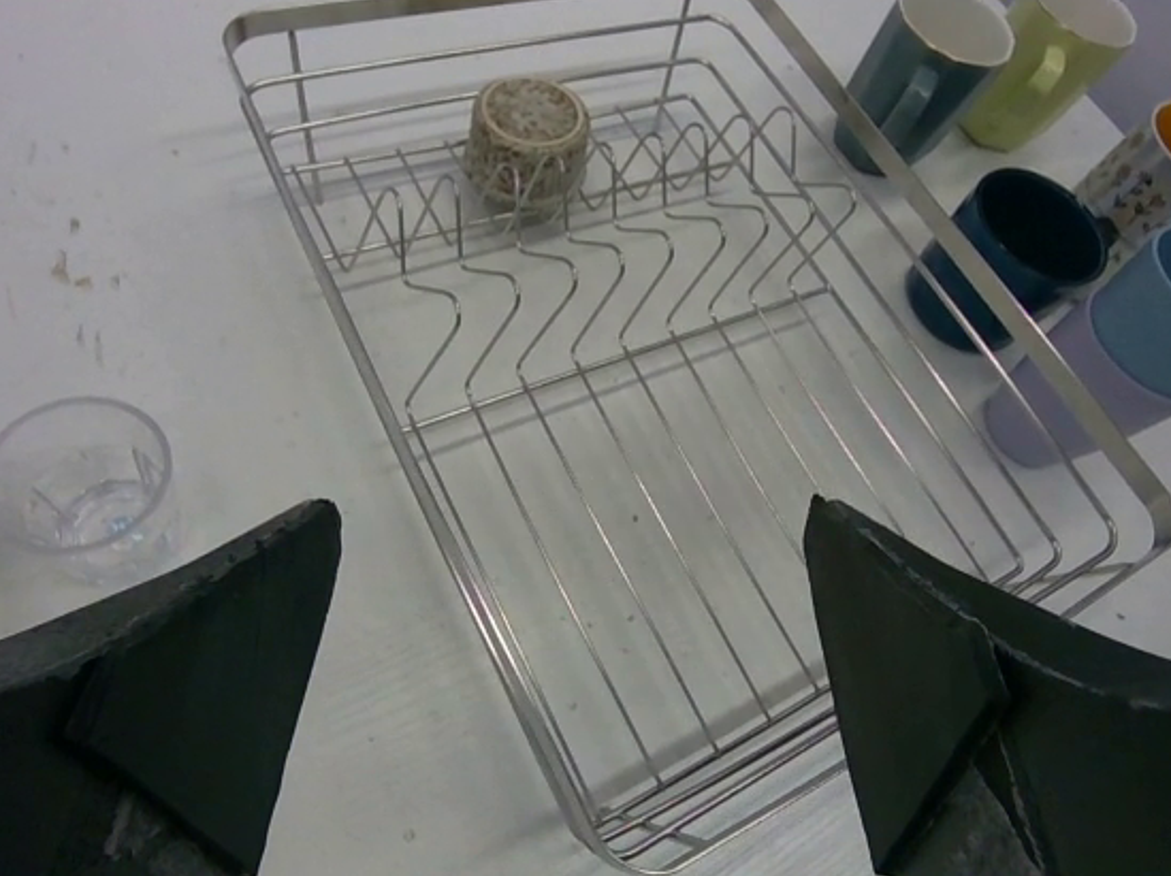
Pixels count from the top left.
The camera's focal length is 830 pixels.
<question>Relative to the photo, should the rack @ 619,384 be pushed down or up so it arrives at the speckled cup @ 527,124?
[A] up
[B] down</question>
<answer>[A]</answer>
<question>The blue cup @ 1027,224 is where the speckled cup @ 527,124 has to end up. Which way does it move, left or right?
[A] left
[B] right</question>
<answer>[B]</answer>
<question>hey, in this photo is the blue cup @ 1027,224 on the left or right side of the rack @ 619,384?
[A] right
[B] left</question>
<answer>[A]</answer>
<question>To get the rack @ 619,384 to the blue cup @ 1027,224, which way does it have to go in the frame: down or up?
[A] down
[B] up</question>
<answer>[B]</answer>
